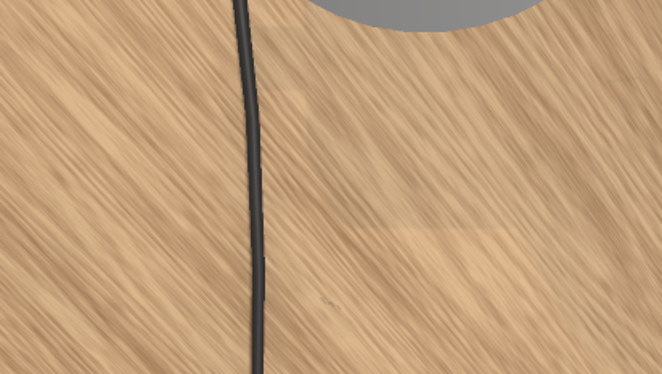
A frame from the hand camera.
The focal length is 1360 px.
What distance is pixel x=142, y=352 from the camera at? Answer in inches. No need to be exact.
16 inches

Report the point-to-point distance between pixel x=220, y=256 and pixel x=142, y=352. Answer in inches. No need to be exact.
2 inches

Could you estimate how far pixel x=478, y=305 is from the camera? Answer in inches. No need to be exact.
16 inches

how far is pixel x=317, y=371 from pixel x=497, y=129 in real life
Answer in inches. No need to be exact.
4 inches

